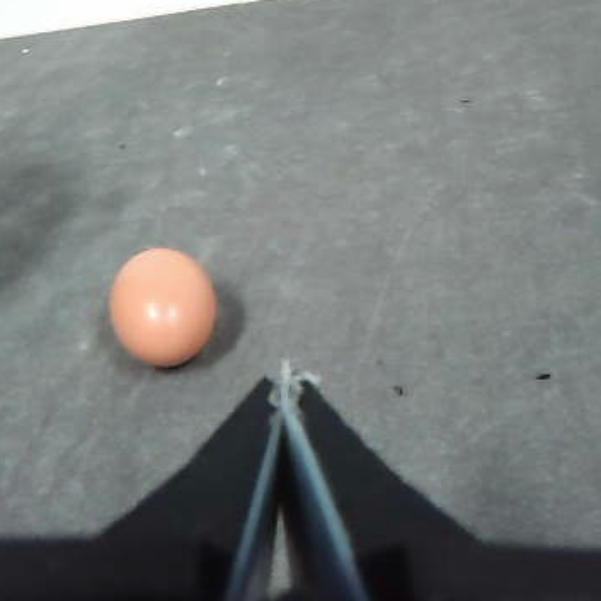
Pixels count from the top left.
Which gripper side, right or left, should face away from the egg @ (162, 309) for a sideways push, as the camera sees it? right
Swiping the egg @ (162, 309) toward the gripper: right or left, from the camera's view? right
